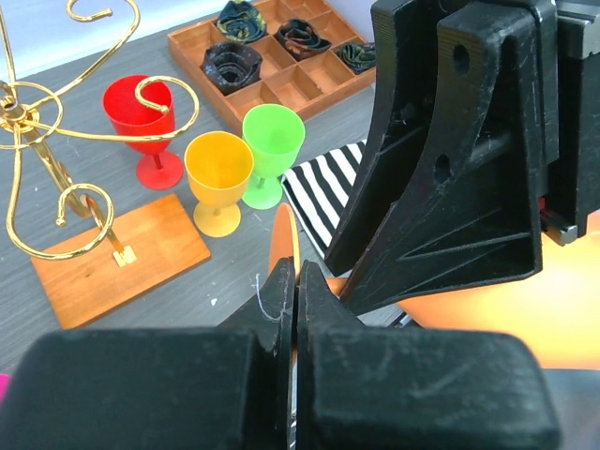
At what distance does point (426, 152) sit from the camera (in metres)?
0.12

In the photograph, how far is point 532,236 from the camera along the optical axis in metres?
0.13

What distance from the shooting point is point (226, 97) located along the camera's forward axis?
0.63 meters

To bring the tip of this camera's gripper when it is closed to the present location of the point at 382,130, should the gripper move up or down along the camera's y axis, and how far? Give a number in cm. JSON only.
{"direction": "up", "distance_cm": 5.6}

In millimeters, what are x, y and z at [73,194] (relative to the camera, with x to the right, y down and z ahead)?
(-196, -28, 314)

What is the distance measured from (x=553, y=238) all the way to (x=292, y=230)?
0.331 ft

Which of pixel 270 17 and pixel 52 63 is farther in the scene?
pixel 270 17

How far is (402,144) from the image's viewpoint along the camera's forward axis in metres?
0.15

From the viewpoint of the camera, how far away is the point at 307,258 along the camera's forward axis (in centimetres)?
59.8

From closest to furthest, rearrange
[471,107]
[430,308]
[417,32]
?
[471,107] < [417,32] < [430,308]

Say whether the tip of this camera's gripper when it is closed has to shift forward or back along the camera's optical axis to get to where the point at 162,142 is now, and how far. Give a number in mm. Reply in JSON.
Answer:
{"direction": "forward", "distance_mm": 346}

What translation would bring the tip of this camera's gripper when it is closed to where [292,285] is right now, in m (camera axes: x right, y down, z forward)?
(0.000, 0.001, -0.035)

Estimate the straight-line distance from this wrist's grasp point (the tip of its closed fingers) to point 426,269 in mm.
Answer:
55

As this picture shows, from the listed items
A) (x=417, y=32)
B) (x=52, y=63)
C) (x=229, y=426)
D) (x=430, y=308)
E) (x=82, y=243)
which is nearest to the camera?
(x=229, y=426)

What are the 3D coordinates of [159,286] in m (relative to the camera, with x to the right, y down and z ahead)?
(-0.205, 0.087, 0.534)

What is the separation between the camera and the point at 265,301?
0.10 meters

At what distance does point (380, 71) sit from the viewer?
144mm

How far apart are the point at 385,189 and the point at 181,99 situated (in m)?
0.61

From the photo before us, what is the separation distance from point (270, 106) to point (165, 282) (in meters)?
0.29

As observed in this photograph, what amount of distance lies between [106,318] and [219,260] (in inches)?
6.87

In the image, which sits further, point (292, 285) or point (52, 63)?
point (52, 63)

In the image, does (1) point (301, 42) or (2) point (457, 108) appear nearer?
(2) point (457, 108)

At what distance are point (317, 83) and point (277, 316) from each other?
66.6 cm

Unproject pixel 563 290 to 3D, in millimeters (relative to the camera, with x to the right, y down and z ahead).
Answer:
(104, 25, 143)

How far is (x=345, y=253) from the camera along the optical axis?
17.8cm

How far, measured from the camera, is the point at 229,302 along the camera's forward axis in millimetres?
546

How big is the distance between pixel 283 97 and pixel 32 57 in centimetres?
44.5
